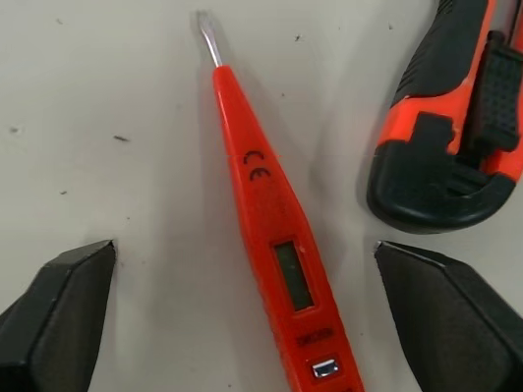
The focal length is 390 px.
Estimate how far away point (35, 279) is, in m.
0.07
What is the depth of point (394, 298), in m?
0.09
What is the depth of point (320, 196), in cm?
10.4
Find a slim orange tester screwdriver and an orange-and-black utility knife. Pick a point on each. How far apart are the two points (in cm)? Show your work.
Slim orange tester screwdriver: at (316, 352), depth: about 9.4 cm
Orange-and-black utility knife: at (453, 150), depth: about 9.7 cm
Difference in the image plane: about 6.1 cm
Depth difference = 9.7 - 9.4 = 0.3 cm
Total distance = sqrt(difference in the image plane^2 + depth difference^2) = sqrt(6.1^2 + 0.3^2) = 6.1 cm
